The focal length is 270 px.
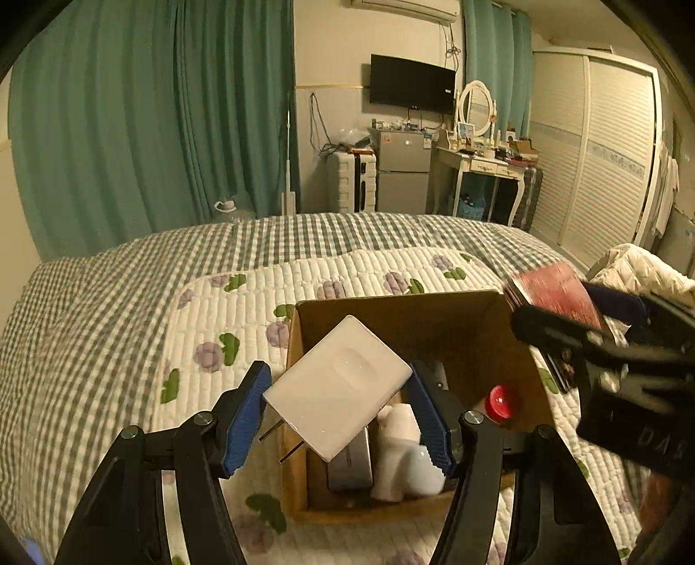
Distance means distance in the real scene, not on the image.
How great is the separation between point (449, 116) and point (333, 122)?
1.004 meters

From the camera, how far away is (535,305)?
0.100 meters

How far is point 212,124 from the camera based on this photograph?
5.226ft

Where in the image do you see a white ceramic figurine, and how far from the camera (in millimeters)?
[404, 461], 198 millimeters

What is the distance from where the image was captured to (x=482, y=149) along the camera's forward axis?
167.9 cm

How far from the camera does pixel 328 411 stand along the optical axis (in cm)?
9.2

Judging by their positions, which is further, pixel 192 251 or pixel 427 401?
pixel 192 251

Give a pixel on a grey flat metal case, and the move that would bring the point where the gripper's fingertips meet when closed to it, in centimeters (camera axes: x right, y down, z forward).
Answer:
(350,465), offset (1.2, 11.3, 7.2)

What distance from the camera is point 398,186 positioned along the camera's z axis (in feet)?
5.807

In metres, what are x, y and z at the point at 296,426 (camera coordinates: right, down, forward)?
(-0.015, 0.047, 0.088)

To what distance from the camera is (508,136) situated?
179.7 centimetres

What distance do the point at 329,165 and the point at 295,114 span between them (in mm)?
509

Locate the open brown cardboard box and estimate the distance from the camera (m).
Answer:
[435, 313], 0.265 m

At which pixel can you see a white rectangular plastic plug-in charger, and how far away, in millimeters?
(337, 387), 97 millimeters

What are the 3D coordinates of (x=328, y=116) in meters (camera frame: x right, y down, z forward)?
(-0.067, -1.378, 1.701)

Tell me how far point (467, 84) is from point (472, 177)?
878mm

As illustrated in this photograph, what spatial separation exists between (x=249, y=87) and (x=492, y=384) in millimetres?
2228

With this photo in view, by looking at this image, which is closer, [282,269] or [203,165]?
[282,269]

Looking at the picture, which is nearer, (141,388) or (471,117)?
(141,388)

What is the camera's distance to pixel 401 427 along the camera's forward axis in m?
0.225

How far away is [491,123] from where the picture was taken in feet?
5.624
